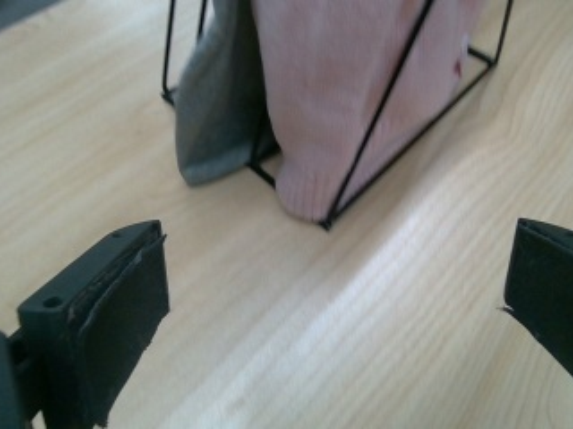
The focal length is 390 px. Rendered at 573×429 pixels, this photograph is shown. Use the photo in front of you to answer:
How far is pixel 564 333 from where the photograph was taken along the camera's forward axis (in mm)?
74

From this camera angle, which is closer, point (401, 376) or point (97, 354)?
point (97, 354)

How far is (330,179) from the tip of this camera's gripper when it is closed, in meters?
0.087

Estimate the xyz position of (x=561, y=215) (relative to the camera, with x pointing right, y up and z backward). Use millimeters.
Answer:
(160, -1, -221)

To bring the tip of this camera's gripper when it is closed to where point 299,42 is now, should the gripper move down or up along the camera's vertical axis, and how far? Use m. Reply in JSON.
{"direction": "up", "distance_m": 0.069}

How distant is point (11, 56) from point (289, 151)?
0.901 ft

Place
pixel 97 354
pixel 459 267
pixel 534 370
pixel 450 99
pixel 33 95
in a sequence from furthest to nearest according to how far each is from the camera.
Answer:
pixel 33 95 > pixel 450 99 > pixel 459 267 > pixel 534 370 > pixel 97 354

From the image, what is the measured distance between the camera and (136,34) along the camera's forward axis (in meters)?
0.324

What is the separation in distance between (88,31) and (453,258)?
33.7 centimetres

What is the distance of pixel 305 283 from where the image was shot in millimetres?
208

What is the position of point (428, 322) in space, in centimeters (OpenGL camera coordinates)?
(7.2, -5.5, -19.5)

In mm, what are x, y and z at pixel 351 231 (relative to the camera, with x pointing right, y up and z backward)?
(37, -10, -223)

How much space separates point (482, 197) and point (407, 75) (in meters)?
0.096

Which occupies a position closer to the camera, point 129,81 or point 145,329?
point 145,329

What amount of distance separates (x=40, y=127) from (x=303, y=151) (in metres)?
0.205

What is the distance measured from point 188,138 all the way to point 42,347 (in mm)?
164

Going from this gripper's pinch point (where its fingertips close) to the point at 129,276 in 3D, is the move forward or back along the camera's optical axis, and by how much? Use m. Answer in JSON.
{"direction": "back", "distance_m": 0.035}

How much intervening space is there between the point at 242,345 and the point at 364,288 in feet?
0.227

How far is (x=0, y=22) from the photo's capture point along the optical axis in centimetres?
133.4

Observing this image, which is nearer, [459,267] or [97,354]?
[97,354]

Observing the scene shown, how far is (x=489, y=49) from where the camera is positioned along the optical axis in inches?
11.67

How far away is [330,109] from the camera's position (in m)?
0.159

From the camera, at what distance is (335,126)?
0.167 metres

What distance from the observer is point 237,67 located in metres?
0.181

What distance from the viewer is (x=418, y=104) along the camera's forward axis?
0.207 m

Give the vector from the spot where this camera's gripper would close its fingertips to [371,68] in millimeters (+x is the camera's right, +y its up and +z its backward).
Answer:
(21, 64, -37)

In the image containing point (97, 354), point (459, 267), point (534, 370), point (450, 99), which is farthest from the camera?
point (450, 99)
